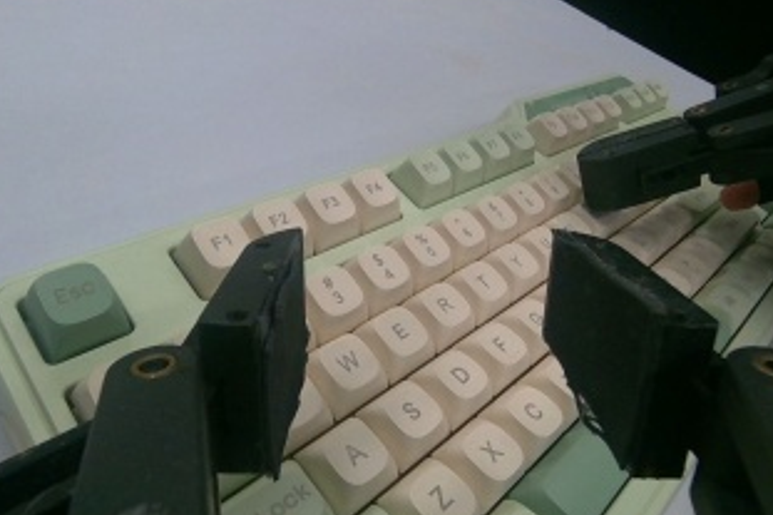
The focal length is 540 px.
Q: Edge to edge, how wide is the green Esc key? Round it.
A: 0.02 metres
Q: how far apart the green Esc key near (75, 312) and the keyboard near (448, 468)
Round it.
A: 0.09 metres
